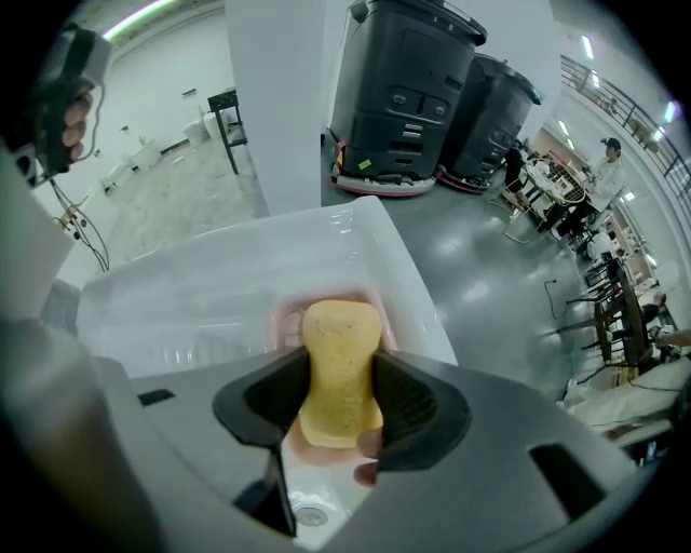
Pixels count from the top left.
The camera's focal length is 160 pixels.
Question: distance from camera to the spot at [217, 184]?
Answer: About 139.3 cm

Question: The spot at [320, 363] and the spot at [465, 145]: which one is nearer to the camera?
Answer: The spot at [320, 363]

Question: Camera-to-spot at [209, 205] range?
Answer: About 125.0 cm

